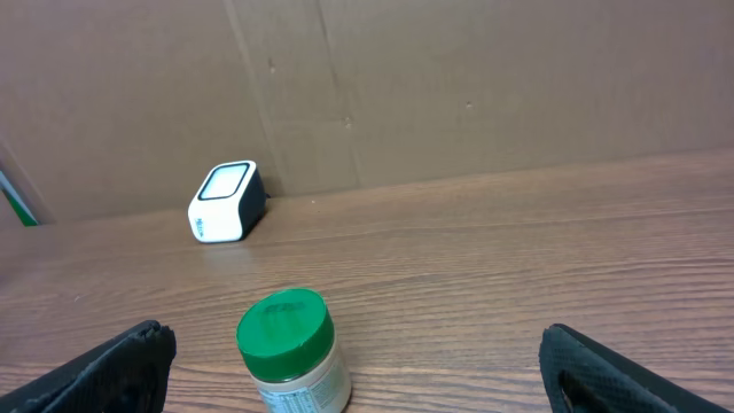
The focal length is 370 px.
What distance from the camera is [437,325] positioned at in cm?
33.8

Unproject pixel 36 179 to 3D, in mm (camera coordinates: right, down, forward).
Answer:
(-734, -57, 825)

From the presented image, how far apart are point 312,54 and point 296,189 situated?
0.242 meters

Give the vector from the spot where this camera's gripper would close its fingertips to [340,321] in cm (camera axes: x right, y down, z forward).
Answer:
(-2.3, 8.1, 27.4)

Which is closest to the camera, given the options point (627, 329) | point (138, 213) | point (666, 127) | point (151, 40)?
point (627, 329)

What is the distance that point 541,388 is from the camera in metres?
0.265

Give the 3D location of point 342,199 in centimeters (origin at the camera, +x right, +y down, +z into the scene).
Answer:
(-3.6, -1.0, 63.3)

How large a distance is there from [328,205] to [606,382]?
56.1 centimetres

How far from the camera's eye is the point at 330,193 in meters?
0.665

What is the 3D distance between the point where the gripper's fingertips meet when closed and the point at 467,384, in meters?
0.225

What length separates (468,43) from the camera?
1.708ft

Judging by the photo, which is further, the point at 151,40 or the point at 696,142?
the point at 151,40

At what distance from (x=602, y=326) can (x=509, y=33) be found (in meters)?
0.391

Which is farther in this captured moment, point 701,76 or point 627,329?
point 701,76

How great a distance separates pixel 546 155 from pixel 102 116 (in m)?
0.800

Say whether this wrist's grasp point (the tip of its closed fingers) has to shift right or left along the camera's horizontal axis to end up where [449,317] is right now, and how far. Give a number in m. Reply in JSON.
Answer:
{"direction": "right", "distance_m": 0.079}

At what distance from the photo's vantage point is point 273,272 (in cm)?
47.3

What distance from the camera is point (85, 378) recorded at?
6.7cm

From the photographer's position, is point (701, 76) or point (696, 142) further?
point (696, 142)

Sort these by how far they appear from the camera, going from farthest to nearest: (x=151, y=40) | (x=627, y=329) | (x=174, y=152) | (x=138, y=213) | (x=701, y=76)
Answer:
1. (x=138, y=213)
2. (x=174, y=152)
3. (x=151, y=40)
4. (x=701, y=76)
5. (x=627, y=329)

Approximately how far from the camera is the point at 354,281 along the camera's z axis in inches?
16.59

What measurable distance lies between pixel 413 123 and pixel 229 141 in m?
0.333

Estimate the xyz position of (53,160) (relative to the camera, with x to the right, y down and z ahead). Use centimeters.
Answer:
(-66.3, -9.6, 78.7)

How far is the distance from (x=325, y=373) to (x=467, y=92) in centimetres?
45.0

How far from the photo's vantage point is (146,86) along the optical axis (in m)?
0.656

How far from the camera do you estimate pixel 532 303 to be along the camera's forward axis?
0.337 m

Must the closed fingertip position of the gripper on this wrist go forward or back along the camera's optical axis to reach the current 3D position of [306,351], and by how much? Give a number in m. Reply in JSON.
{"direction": "forward", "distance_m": 0.144}
